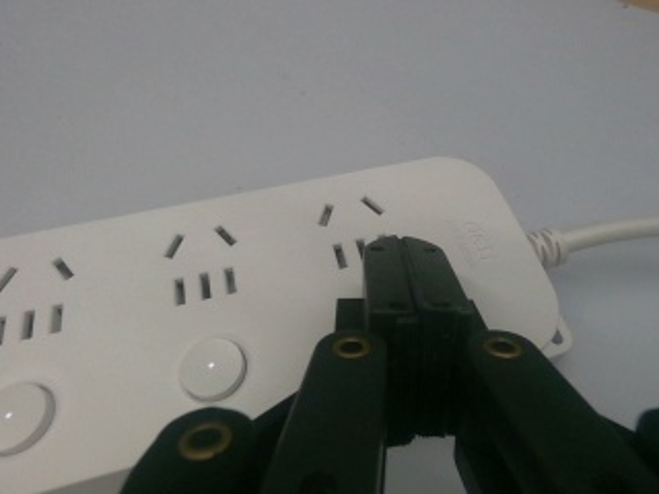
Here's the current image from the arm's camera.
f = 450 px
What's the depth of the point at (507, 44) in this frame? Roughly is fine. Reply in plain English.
About 229 millimeters.
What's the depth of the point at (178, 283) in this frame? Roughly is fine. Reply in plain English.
About 121 millimeters.
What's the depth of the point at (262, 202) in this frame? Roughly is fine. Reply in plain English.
About 135 millimeters.
